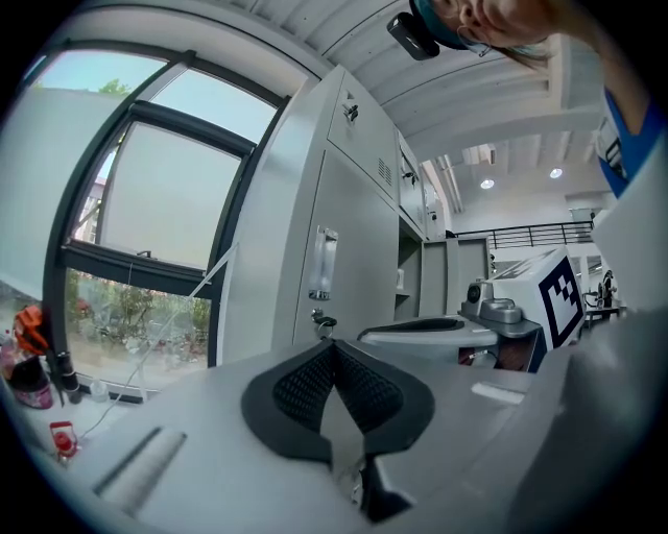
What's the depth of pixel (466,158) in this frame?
3523 mm

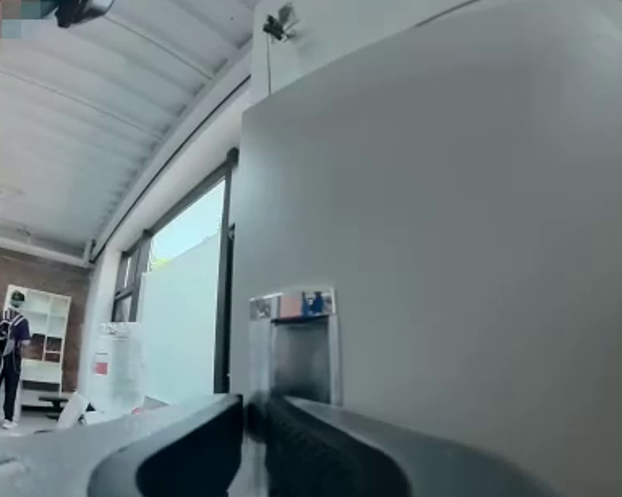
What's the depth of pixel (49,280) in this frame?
2485 mm

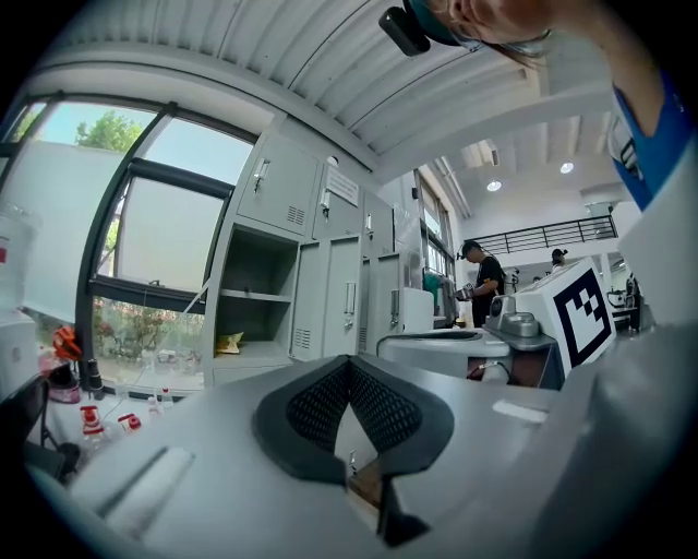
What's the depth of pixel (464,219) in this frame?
5570 mm

